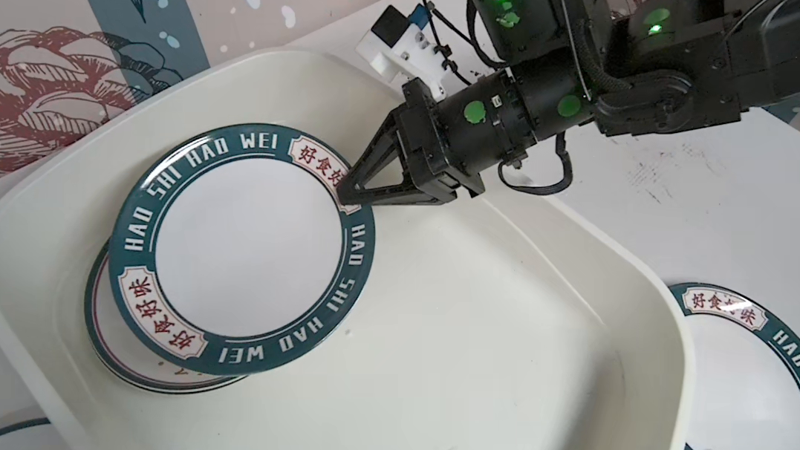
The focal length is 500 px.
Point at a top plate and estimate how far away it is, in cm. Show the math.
Location: (240, 255)
Edges: (185, 142), (295, 358)
Apparent span = √((295 - 185)² + (358 - 142)²) = 242 px
True span ≈ 20.0 cm
Distance = focal length · true span / apparent span = 500 · 20.0 / 242 = 41.3 cm
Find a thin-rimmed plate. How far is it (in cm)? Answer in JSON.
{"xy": [131, 360], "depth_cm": 36.9}
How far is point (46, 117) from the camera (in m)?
0.486
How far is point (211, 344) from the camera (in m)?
0.373
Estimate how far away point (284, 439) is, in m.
0.367
